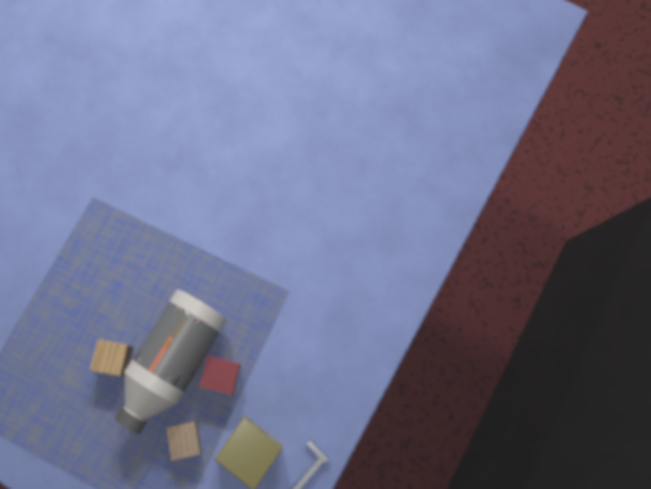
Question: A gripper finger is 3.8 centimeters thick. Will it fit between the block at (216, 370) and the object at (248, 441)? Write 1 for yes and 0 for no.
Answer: 0

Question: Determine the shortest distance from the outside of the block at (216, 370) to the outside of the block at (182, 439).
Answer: 3.4 centimeters

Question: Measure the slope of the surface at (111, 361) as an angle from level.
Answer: 1°

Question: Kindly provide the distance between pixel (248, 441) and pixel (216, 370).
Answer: 7.8 centimeters

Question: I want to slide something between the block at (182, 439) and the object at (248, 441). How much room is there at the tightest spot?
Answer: 1.6 centimeters

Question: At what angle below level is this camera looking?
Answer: 75°

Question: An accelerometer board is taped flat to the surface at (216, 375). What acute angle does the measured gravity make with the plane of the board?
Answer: 90°

